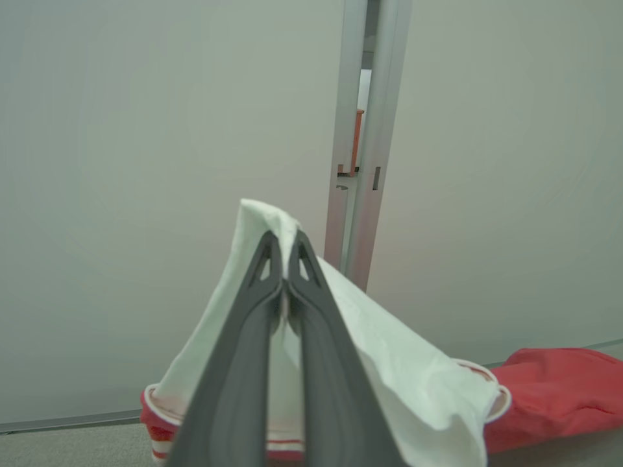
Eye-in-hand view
camera to the spot at x=406, y=56 distance pls
In m, please.

about 0.413m

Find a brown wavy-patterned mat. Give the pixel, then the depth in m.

brown wavy-patterned mat not found

So how far away from us is the spot at x=472, y=282 in this picture (m)?

about 0.585m

What's the distance to the grey upright post @ x=368, y=143 from the camera position (m)?

about 0.449m

